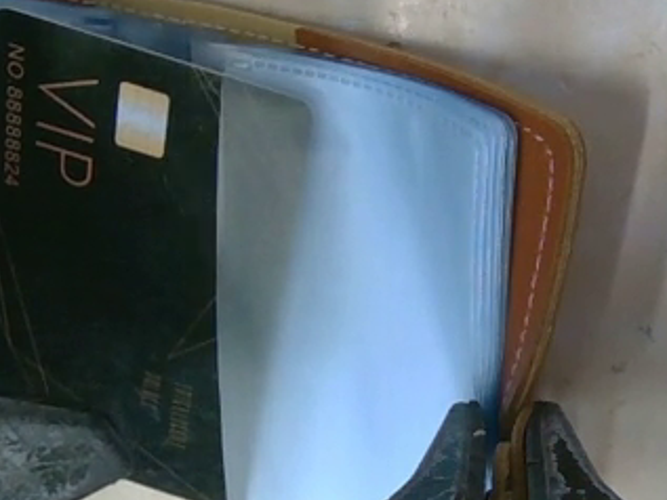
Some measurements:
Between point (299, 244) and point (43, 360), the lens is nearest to point (299, 244).
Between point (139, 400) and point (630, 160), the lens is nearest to point (630, 160).
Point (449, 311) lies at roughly 14.1 cm from the camera.
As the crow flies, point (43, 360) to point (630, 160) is 11.6 cm.
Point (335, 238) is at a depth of 15.4 cm.
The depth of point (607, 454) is 14.8 cm.
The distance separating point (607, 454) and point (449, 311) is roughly 3.8 cm.
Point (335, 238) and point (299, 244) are 0.7 cm apart.
